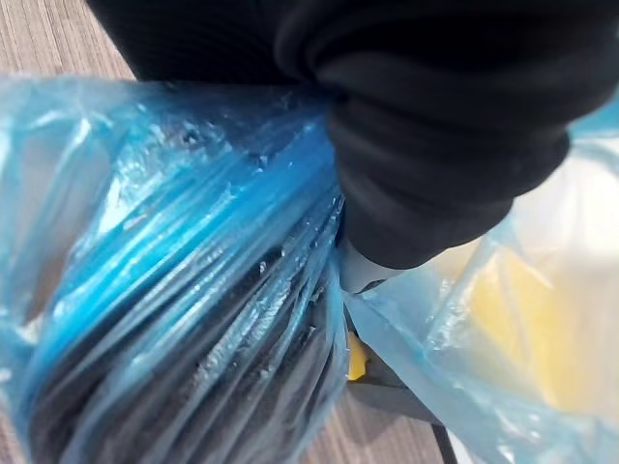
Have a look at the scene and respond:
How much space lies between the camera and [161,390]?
0.063 meters

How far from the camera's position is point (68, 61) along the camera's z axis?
53.3 cm

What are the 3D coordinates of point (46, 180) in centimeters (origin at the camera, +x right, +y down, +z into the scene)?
(-7.4, -1.7, 8.0)

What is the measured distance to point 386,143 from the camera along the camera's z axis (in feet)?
0.255

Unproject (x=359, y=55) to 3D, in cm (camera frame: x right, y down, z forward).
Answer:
(0.9, -4.2, 6.6)

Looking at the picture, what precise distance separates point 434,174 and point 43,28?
31.13 inches

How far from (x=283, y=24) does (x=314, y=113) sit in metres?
0.023

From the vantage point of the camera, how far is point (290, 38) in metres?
0.069

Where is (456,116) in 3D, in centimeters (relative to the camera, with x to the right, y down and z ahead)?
(3.1, -2.8, 6.7)

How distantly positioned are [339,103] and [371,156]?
0.056ft

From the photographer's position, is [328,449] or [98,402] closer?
[98,402]

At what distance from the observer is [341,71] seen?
0.230 ft

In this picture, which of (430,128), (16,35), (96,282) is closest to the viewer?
(96,282)

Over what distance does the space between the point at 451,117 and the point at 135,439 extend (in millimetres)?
105

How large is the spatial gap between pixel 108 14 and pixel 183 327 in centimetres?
7.1

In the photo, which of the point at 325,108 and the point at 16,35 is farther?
the point at 16,35

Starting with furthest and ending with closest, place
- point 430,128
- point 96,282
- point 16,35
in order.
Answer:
point 16,35 > point 430,128 > point 96,282

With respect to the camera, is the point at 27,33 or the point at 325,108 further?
the point at 27,33

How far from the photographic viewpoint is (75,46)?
1.792 feet

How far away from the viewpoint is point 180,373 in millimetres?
88

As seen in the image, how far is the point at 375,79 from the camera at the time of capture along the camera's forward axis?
67 mm

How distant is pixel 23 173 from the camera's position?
7.9 cm
